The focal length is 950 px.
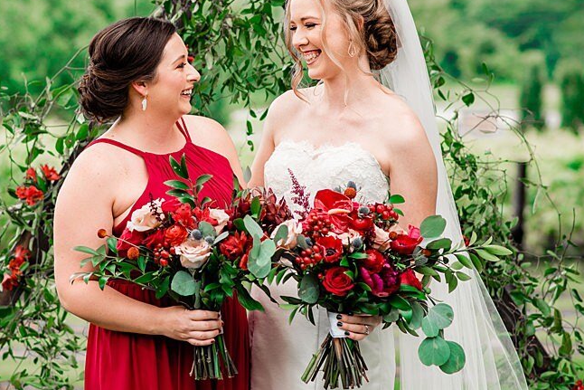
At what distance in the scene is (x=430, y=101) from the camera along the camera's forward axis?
3.50 metres

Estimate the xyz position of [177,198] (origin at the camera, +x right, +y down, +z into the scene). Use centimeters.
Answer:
(-35, 1, 287)

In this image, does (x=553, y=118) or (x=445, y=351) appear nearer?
(x=445, y=351)

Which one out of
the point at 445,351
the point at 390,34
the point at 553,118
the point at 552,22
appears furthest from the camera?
the point at 552,22

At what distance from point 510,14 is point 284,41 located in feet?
247

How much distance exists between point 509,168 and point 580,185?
3.05 ft

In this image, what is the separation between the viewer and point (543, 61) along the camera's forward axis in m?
73.1

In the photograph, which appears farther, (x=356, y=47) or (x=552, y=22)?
(x=552, y=22)

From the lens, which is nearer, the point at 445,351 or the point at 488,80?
the point at 445,351

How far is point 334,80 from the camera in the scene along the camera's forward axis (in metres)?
3.46

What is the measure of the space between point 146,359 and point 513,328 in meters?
1.76

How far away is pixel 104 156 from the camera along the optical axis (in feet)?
10.1

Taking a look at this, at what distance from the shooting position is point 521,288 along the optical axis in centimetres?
421

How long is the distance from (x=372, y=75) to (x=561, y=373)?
167 cm

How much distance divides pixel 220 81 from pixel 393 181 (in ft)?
5.16

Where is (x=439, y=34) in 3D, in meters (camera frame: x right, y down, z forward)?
(10.58, -11.52, 69.04)

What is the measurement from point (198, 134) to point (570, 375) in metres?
2.01

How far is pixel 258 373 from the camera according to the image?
3404 mm

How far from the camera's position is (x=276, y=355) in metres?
3.35

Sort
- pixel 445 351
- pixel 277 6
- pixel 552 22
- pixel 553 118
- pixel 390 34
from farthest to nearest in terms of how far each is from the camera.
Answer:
pixel 552 22 → pixel 553 118 → pixel 277 6 → pixel 390 34 → pixel 445 351

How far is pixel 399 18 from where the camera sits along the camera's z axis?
3.45 metres

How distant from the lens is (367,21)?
335 cm

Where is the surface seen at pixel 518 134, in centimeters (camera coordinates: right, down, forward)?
(97, -26, 421)
